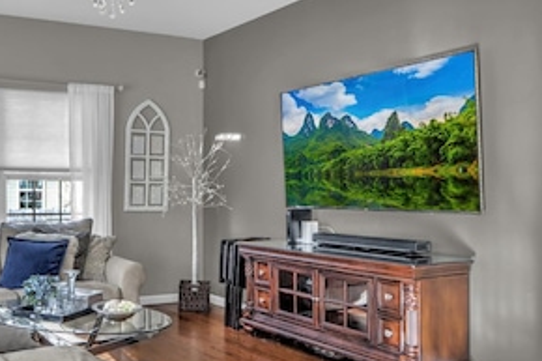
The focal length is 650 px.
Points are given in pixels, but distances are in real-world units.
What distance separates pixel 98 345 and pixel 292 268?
201 centimetres

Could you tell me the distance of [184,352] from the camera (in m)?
4.50

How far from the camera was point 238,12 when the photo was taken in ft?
18.9

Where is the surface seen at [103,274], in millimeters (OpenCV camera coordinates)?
(-1280, 717, 4834)

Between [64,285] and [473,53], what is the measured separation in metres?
2.78

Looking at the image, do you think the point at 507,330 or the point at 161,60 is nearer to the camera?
the point at 507,330

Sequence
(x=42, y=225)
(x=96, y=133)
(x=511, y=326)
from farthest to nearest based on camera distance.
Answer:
(x=96, y=133) > (x=42, y=225) > (x=511, y=326)

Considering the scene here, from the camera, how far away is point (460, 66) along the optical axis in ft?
13.9

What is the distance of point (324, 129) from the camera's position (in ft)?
17.1

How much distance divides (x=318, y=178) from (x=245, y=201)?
3.52 feet

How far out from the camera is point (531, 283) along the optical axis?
12.8 feet

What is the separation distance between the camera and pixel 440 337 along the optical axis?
405cm

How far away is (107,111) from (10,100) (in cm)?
90

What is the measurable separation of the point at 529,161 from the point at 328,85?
1705 millimetres

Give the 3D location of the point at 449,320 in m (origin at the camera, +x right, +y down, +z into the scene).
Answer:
(1.03, 0.83, 4.11)

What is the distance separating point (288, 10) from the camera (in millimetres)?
5633

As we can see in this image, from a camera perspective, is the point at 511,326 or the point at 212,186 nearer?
the point at 511,326

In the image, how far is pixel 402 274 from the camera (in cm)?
397

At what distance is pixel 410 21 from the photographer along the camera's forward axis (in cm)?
458

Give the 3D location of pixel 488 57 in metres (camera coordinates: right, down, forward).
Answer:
(1.25, -0.73, 4.14)

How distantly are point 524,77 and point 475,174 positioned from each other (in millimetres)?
610

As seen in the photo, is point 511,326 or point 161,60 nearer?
point 511,326

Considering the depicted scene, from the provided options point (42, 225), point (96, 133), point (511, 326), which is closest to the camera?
point (511, 326)
